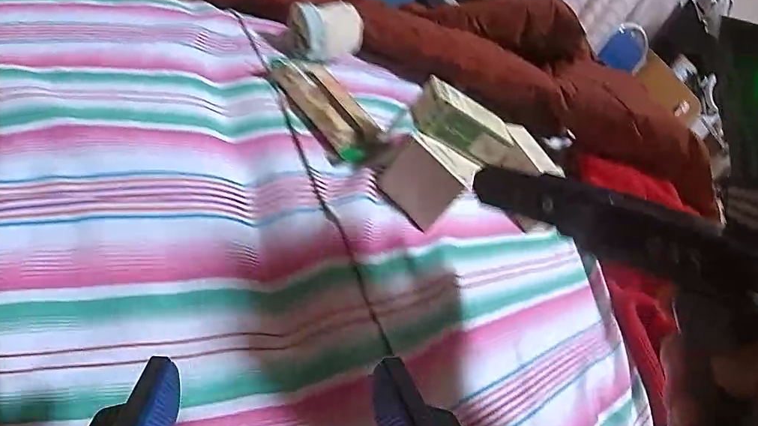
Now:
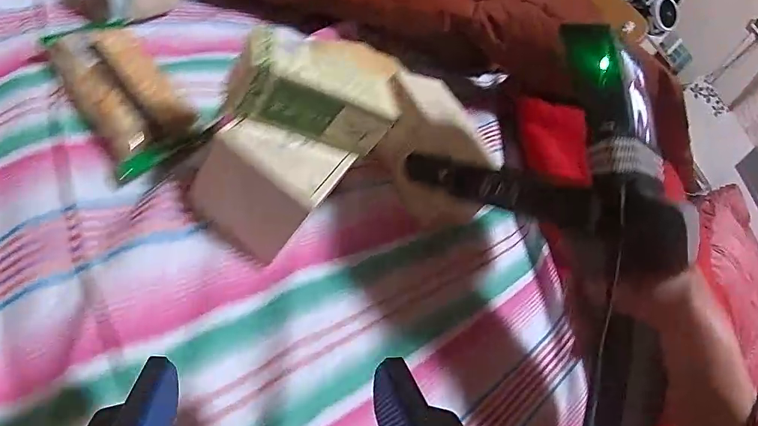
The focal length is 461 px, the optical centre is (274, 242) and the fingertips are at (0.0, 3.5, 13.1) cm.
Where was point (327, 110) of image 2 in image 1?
[472, 134]
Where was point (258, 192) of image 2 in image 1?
[432, 180]
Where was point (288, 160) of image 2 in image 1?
[451, 161]
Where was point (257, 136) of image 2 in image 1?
[434, 143]
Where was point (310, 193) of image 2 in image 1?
[465, 183]
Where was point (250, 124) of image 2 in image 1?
[427, 137]
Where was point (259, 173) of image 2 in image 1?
[440, 164]
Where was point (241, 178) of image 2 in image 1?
[424, 168]
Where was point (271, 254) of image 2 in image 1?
[432, 222]
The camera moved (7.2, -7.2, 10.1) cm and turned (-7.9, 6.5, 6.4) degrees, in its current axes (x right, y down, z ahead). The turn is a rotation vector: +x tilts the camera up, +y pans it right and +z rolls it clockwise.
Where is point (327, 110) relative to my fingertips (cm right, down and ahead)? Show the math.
Same point in image 1: (472, 134)
Lens distortion: too large to triangulate
Depth ≈ 19.0 cm
Right of the camera ≈ 2.2 cm
Down from the camera ≈ -5.6 cm
Offset = (right, down, depth) - fingertips = (2.2, -5.6, 19.0) - (0.0, 3.5, 13.1) = (2.2, -9.1, 5.9) cm
If I closed now, would that point be between the fingertips? no
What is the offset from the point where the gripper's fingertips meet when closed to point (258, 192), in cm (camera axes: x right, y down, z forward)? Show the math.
Same point in image 1: (432, 180)
Lens distortion: too large to triangulate
Depth ≈ 19.4 cm
Right of the camera = (x - centre x) * depth / focal length = (258 - 274) * 19.4 / 461 = -0.7 cm
Down from the camera = (y - centre y) * depth / focal length = (192 - 242) * 19.4 / 461 = -2.1 cm
Offset = (right, down, depth) - fingertips = (-0.7, -2.1, 19.4) - (0.0, 3.5, 13.1) = (-0.7, -5.6, 6.3) cm
If I closed now, would that point be between the fingertips? no
